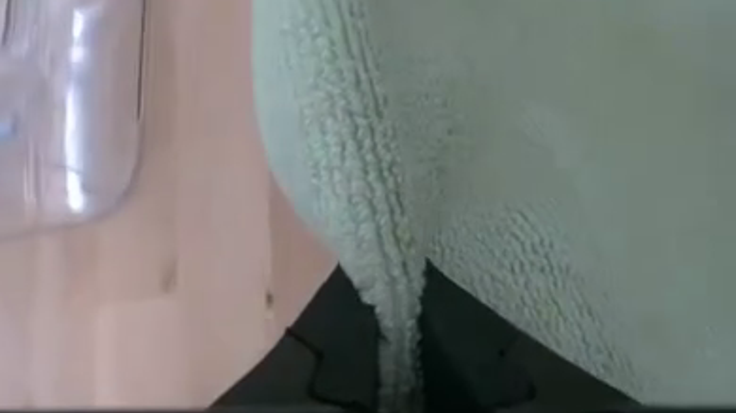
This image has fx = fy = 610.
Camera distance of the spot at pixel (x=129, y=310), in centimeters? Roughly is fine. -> The spot at pixel (x=129, y=310) sits about 26 cm away.
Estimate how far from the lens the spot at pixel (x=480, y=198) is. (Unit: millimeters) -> Its depth is about 168 mm.
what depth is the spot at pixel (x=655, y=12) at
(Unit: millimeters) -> 175 mm or so.
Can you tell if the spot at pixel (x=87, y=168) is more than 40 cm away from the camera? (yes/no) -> No.
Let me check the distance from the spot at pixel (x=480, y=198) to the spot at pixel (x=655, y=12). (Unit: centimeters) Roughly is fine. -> 7 cm or so.
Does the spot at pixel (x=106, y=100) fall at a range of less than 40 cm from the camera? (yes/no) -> Yes.
